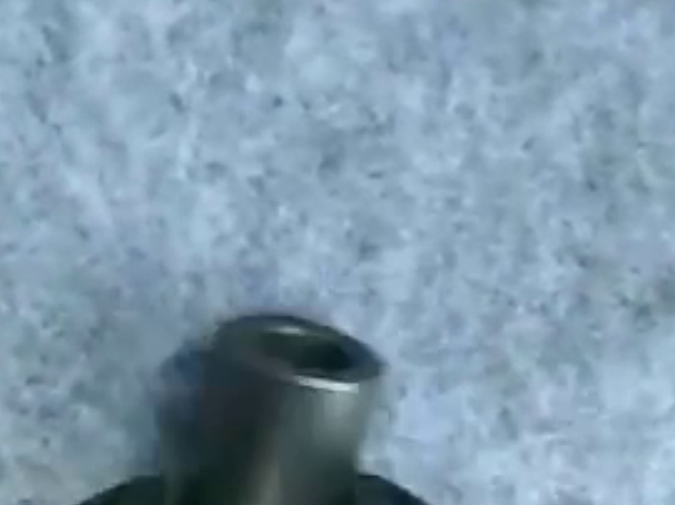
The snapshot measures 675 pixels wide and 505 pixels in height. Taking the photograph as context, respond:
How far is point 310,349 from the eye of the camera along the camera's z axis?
12.3 centimetres

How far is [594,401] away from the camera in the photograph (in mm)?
138

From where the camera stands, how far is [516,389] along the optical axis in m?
0.14

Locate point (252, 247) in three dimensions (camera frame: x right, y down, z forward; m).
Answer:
(-0.010, -0.001, 0.126)

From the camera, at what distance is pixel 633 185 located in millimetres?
128

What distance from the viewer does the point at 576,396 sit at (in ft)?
0.45

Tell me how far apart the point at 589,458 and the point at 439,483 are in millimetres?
19

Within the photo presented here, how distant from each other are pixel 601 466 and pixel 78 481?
0.06 metres

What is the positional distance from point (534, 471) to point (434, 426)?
1.5 cm

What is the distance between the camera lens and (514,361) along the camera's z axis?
13.5 cm

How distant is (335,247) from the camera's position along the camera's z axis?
12.7 cm

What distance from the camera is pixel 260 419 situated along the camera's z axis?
108 millimetres

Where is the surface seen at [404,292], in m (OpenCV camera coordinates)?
(0.008, 0.005, 0.130)

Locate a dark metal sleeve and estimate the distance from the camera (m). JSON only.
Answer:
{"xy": [267, 461], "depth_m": 0.109}
